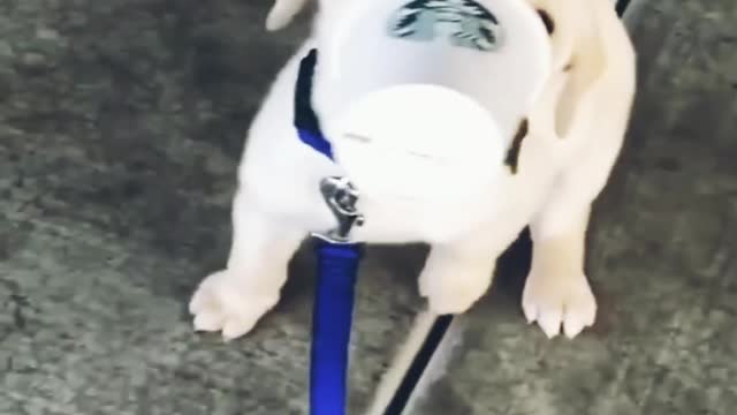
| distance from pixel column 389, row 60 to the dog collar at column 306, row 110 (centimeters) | 17 |
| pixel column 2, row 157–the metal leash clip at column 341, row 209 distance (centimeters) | 46 |
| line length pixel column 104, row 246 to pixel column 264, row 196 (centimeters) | 31 |
